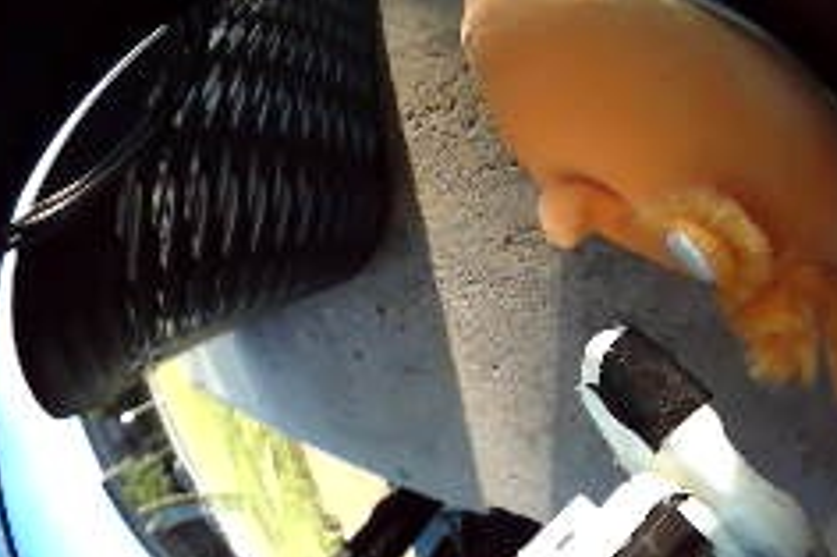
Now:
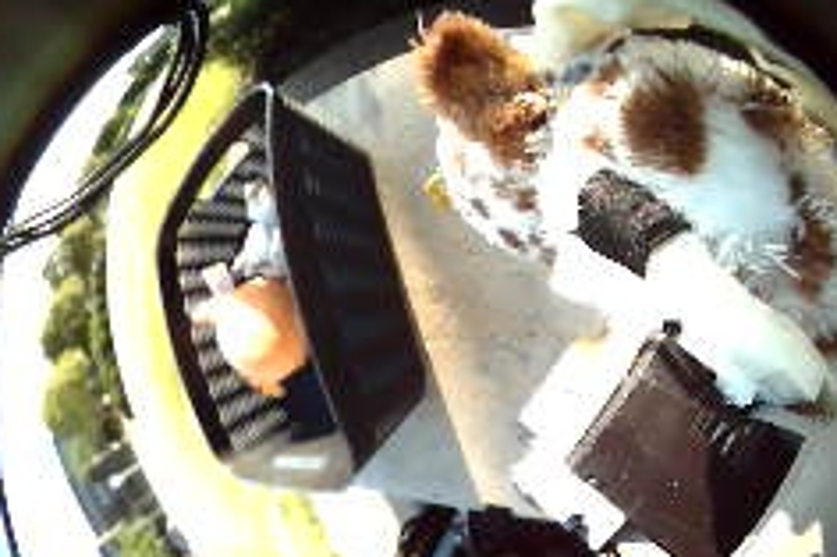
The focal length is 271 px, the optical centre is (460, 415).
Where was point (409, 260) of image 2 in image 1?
[397, 29]
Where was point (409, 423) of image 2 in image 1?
[355, 320]
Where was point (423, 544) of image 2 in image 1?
[382, 544]
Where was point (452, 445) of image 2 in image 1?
[434, 371]
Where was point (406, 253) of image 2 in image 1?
[393, 24]
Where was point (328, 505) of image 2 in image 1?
[319, 461]
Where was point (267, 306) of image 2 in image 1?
out of view
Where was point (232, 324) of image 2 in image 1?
out of view
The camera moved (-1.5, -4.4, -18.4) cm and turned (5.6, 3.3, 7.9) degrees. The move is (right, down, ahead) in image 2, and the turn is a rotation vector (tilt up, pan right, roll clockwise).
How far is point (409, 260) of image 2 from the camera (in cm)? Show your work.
Match in image 1: (397, 29)
Lens distortion: too large to triangulate
Depth by eye: about 24.6 cm
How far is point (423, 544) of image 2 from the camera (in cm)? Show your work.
Match in image 1: (382, 544)
Lens distortion: too large to triangulate
Depth by eye: about 43.8 cm
